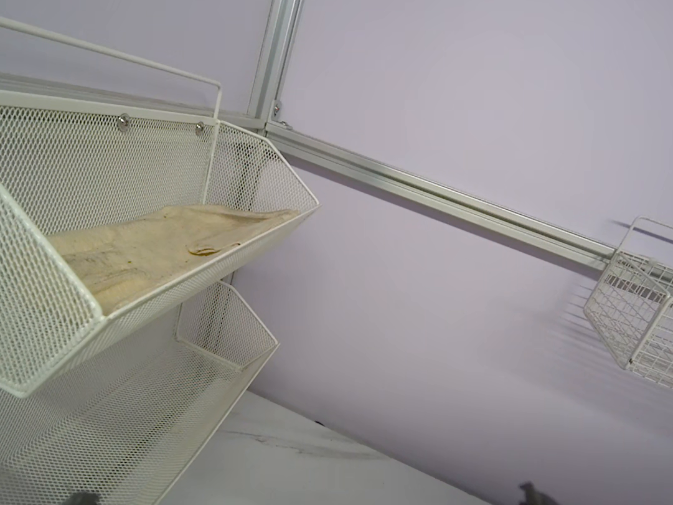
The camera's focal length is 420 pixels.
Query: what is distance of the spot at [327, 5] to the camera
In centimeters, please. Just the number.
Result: 58.5
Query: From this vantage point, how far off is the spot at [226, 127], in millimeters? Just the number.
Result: 458
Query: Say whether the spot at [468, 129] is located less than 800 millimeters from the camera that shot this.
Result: Yes.
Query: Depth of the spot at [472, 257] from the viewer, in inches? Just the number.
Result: 23.6
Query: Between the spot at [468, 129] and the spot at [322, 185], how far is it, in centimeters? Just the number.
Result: 21.3
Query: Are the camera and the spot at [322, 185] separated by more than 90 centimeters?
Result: No.
